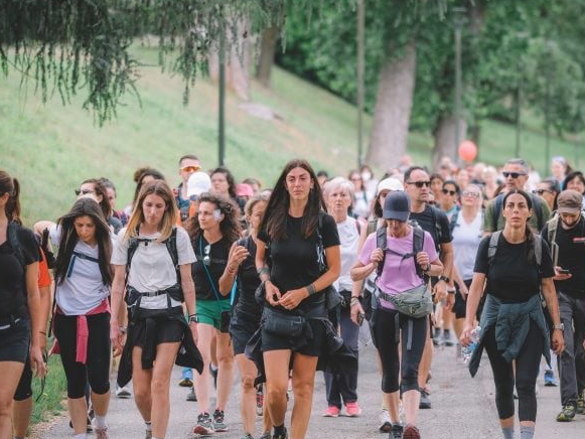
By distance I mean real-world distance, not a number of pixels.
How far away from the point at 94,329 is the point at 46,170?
33.6 meters

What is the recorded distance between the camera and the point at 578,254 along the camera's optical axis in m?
21.3

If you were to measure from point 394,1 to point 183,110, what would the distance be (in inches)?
604

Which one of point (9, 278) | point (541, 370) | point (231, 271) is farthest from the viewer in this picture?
point (541, 370)

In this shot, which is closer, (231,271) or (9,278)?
(9,278)

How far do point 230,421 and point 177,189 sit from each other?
6748 millimetres

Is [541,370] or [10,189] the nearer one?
[10,189]

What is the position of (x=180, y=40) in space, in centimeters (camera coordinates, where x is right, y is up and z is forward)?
(-119, 190, 2790)

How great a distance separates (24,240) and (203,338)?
17.8 ft

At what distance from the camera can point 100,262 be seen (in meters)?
18.1

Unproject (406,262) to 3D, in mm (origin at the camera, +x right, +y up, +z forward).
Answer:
(838, -315, 19270)

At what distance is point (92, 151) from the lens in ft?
193

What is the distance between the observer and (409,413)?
1860 cm

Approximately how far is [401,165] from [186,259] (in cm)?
3539

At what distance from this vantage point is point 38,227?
63.2 ft

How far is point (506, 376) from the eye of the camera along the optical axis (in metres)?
18.1

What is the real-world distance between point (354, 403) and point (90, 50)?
22.2 ft

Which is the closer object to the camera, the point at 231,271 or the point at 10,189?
the point at 10,189

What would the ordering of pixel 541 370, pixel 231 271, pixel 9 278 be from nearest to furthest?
pixel 9 278 < pixel 231 271 < pixel 541 370

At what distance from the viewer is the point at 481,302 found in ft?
63.4

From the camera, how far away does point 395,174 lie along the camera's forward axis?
3480 cm

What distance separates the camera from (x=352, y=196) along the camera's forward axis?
28775mm

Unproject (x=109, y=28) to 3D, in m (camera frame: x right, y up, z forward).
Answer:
(-1.90, 1.98, 27.14)
